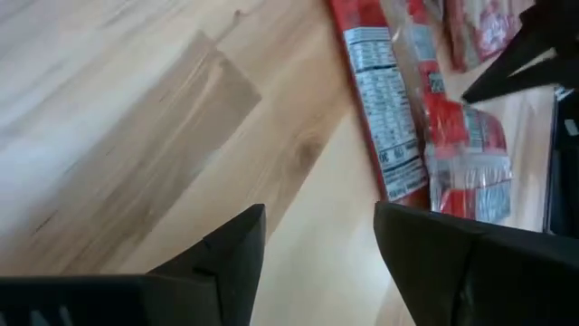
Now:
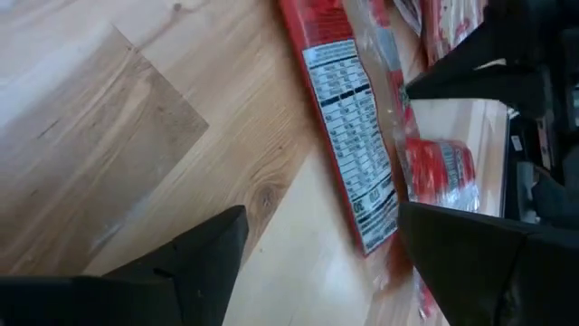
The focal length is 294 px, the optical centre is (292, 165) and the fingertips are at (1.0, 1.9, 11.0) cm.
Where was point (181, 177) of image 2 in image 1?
[242, 134]
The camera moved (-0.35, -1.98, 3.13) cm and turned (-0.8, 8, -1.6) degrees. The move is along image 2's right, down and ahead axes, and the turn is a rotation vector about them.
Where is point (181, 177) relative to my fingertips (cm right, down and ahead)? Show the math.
Same point in image 1: (242, 134)
Lens distortion: small
Corrected for the turn = (242, 134) rotated by (0.8, -8, 1.6) degrees = (199, 127)
Shift in y = 127 − 177 = -50 px
Pixels from centre = 127 − 165 = -38 px
Depth = (focal length × move down − pixels from centre × move ahead) ÷ shift = (294 × (-1.98) − (-38) × 3.13) ÷ (-50) = (-582.12 − (-118.94)) ÷ (-50) = -463.18 ÷ (-50) = 9.3 cm
Right of the camera = (x − centre x) × depth ÷ focal length = (181 − 292) × 9.3 ÷ 294 = -3.5 cm
Down from the camera = (y − centre y) × depth ÷ focal length = (177 − 165) × 9.3 ÷ 294 = 0.4 cm
Offset = (right, down, depth) − fingertips = (-3.5, 0.4, 9.3) − (1.0, 1.9, 11.0) = (-4.5, -1.5, -1.7) cm
If I closed now, would that point be between the fingertips? no
